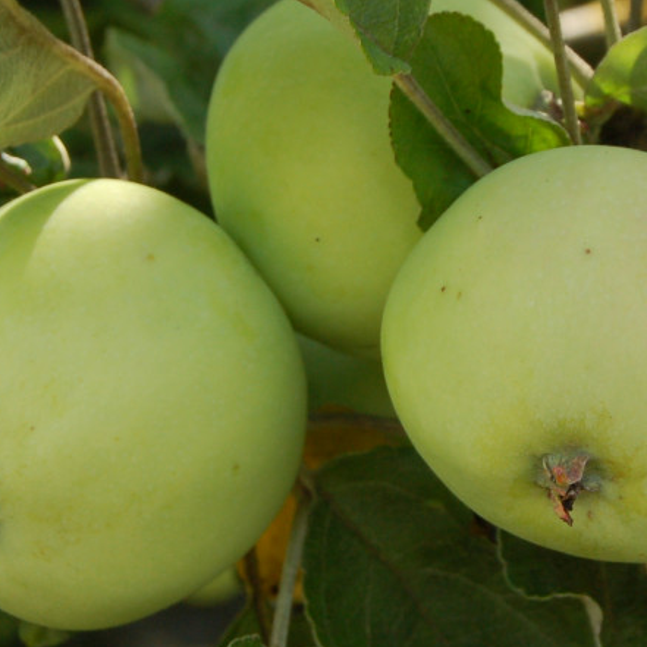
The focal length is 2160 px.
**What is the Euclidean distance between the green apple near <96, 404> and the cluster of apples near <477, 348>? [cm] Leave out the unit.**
5.5

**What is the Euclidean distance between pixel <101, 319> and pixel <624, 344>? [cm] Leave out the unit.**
7.5

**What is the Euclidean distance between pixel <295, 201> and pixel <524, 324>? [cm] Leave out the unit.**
6.0

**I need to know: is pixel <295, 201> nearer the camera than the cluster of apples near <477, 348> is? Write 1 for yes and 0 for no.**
0

